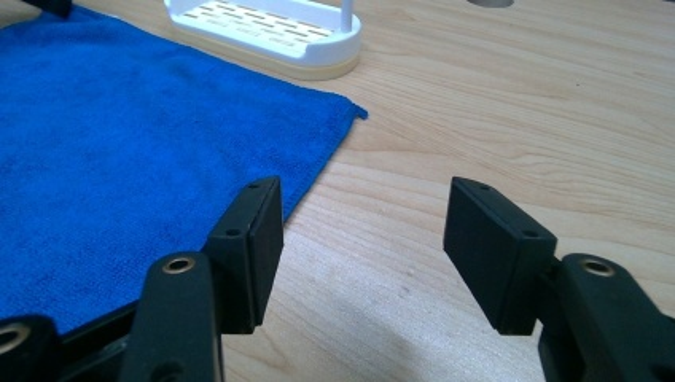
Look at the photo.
Input: What's the range from the camera to pixel <316, 288>?
[A] 14.0 cm
[B] 25.1 cm
Output: [A]
Input: Between pixel <166, 247> and pixel <371, 179>, which is nearer the lens?
[A] pixel <371, 179>
[B] pixel <166, 247>
Output: [B]
Input: Estimate the real-world distance between pixel <416, 56> and pixel <371, 179>.
[A] 52.0 cm
[B] 26.6 cm
[C] 13.6 cm
[D] 101.6 cm
Output: [C]
Input: Pixel <643, 263> vs pixel <550, 139>, which is nearer the lens?
[A] pixel <550, 139>
[B] pixel <643, 263>
Output: [B]
Input: does the camera sit more than 10 cm from pixel <416, 56>
[A] Yes
[B] No
Output: [A]
Input: what is distance of pixel <561, 202> to the camera
[A] 17.1 cm
[B] 4.6 cm
[C] 8.9 cm
Output: [A]
